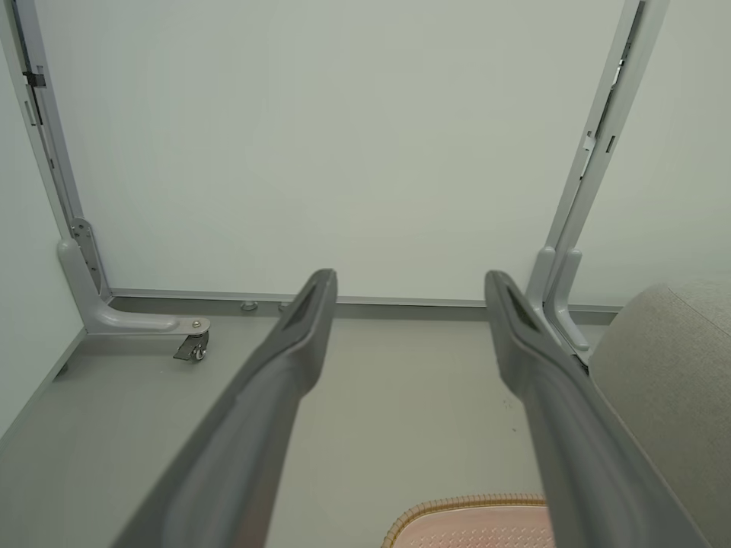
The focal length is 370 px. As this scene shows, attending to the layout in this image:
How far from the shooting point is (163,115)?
0.646m

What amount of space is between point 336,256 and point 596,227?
59.3 centimetres

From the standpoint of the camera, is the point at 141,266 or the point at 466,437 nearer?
the point at 466,437

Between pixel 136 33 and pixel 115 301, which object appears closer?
pixel 136 33

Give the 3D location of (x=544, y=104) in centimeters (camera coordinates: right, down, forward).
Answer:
(33.7, -32.1, 66.3)

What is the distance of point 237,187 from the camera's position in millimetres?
718

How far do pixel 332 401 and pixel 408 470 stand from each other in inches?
7.41

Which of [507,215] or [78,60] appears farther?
[507,215]

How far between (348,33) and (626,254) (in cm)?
78.8

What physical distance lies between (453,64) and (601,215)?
0.475 m

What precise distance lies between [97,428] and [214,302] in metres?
0.336

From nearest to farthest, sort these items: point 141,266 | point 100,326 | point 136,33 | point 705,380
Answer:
point 705,380, point 136,33, point 100,326, point 141,266

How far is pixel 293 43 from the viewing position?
0.598 m

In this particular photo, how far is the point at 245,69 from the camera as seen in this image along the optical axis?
0.614m

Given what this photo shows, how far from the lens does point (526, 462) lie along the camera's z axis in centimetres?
62.2

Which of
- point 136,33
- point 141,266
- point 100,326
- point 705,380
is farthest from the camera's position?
point 141,266

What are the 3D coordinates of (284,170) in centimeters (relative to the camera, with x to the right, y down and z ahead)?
(-15.0, -19.3, 70.7)

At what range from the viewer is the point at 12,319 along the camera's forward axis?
1.740 ft

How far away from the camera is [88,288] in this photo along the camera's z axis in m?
0.682

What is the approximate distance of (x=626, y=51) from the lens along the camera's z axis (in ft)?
2.058

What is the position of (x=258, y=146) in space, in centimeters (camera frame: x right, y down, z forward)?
(-19.1, -23.0, 68.1)

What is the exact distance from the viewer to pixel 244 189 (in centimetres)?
72.1

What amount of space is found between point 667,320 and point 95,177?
98.0 cm
